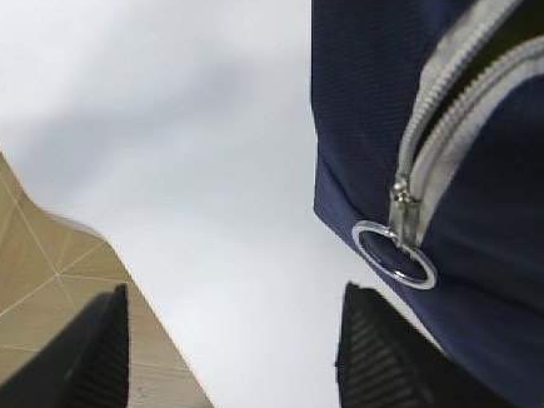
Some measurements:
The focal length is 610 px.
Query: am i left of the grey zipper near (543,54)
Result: Yes
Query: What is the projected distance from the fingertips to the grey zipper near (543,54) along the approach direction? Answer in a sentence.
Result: The forward offset of the grey zipper near (543,54) from the gripper's fingertips along the gripper's axis is 0.016 meters.
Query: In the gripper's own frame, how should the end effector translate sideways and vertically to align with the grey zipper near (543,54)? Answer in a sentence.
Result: To line the gripper up with the grey zipper near (543,54) in its own frame, it should move 0.059 meters to the right and 0.050 meters up.
